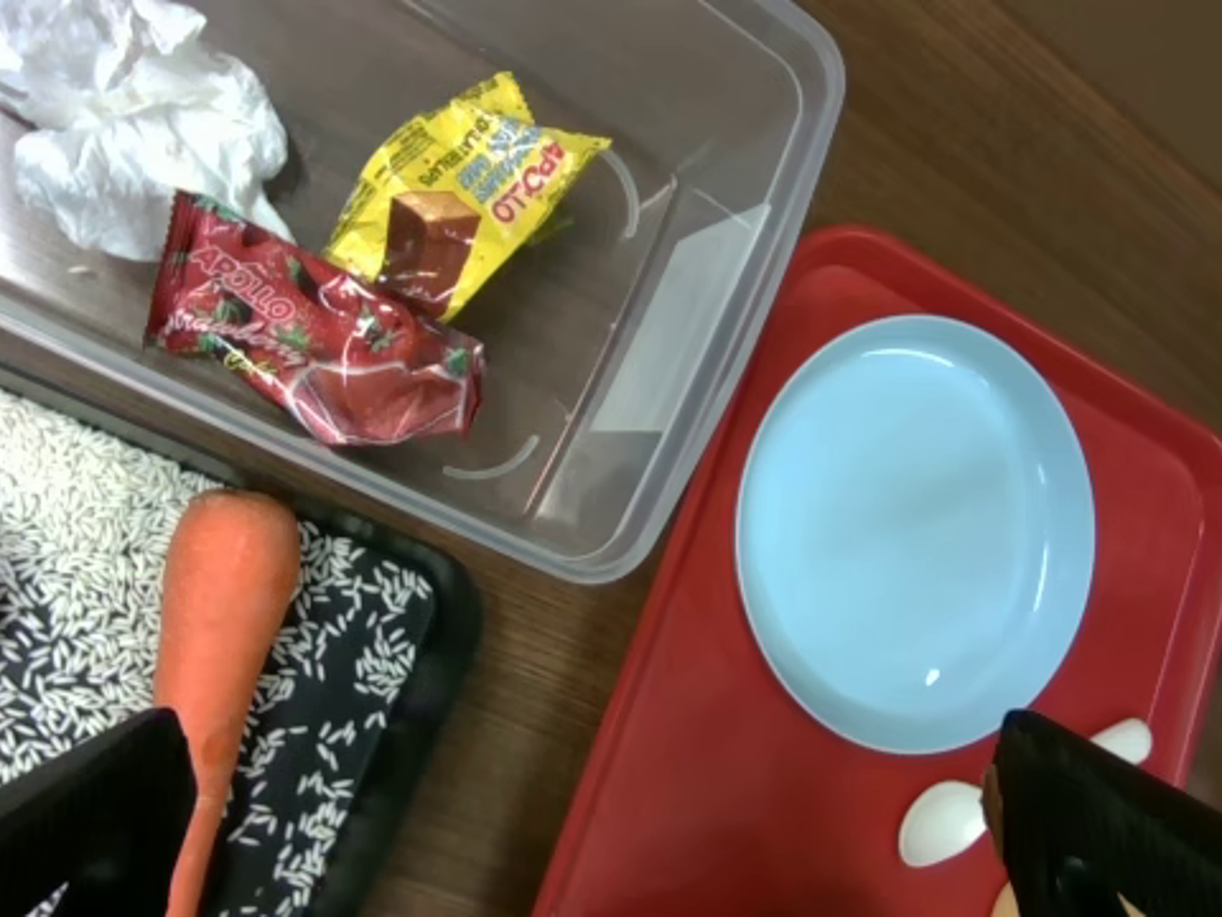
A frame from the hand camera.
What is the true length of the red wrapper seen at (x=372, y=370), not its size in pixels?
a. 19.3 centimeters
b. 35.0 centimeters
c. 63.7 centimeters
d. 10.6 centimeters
d. 10.6 centimeters
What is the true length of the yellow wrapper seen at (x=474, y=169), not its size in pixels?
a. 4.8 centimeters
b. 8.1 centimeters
b. 8.1 centimeters
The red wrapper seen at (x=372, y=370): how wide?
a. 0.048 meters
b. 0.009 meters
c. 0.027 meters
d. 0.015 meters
a. 0.048 meters
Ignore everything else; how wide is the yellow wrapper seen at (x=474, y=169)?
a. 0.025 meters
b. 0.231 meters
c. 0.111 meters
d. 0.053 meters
d. 0.053 meters
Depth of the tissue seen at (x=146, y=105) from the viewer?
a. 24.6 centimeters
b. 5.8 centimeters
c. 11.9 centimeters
a. 24.6 centimeters
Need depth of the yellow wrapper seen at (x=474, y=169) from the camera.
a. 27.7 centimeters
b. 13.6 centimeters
a. 27.7 centimeters
